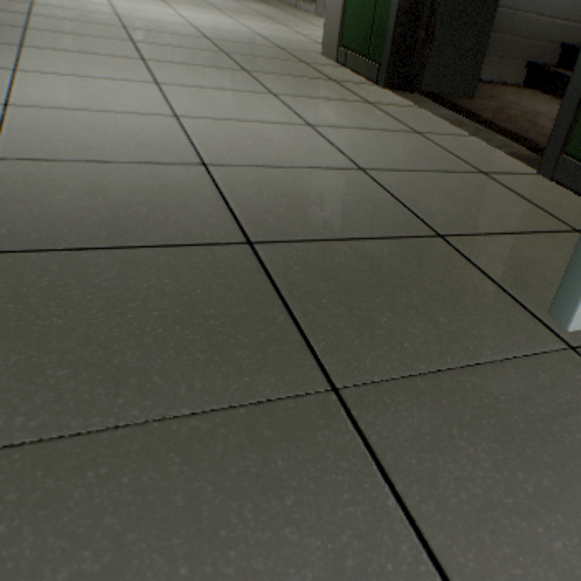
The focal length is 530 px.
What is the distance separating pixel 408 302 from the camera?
1.04 metres

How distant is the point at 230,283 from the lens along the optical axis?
1039mm

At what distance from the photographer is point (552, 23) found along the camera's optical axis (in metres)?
4.09

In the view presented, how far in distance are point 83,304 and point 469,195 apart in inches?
47.7

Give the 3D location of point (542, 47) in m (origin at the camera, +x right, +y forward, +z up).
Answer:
(2.06, 4.17, 1.98)

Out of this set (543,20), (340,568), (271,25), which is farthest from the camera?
(271,25)

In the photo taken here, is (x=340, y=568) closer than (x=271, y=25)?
Yes

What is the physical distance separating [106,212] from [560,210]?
134cm

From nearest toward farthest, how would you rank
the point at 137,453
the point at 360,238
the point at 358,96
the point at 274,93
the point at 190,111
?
the point at 137,453, the point at 360,238, the point at 190,111, the point at 274,93, the point at 358,96

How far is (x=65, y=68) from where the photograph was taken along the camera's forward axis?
240 centimetres

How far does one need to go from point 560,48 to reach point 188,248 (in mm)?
4373

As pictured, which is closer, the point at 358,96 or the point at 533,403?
the point at 533,403

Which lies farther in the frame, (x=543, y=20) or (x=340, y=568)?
(x=543, y=20)

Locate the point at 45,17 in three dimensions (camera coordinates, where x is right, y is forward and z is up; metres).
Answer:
(-1.38, 3.47, 1.57)

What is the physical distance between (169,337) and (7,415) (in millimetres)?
241

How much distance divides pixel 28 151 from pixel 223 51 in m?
2.16

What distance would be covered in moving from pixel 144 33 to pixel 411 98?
169 centimetres

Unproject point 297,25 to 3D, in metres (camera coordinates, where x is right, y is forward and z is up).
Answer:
(0.12, 5.51, 2.61)

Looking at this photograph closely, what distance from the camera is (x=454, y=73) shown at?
3162 mm

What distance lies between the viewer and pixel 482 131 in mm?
2526

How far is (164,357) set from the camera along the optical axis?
83cm

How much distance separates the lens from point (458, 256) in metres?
1.25

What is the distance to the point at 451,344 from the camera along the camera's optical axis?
92 centimetres
